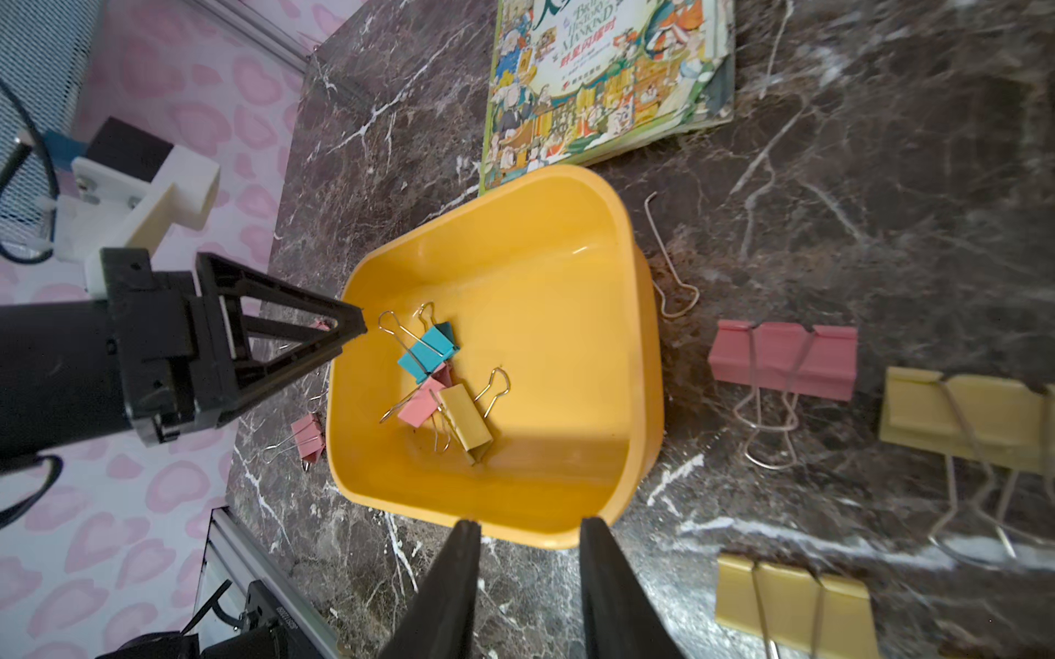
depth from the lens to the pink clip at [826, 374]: 0.142 m
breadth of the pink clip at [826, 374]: 0.028 m
